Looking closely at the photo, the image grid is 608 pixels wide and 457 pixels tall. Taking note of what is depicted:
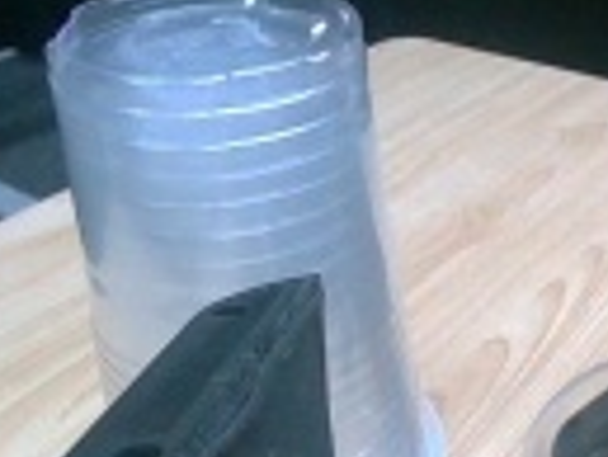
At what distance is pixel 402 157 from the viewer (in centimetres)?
55.6

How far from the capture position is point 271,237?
170 millimetres

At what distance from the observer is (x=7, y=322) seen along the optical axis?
0.451 meters

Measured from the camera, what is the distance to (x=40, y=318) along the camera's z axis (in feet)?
1.486

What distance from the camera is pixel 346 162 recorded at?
175mm

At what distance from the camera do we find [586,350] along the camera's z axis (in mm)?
387

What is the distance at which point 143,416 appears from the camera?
81 millimetres

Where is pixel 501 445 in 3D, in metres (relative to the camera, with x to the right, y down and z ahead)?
(0.068, 0.075, 0.347)

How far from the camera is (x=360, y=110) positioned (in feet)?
0.582

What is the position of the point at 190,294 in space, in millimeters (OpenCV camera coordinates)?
(-17, 11, 175)

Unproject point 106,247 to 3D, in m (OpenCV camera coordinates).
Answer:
(-0.031, 0.004, 0.180)

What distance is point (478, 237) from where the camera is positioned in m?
0.475
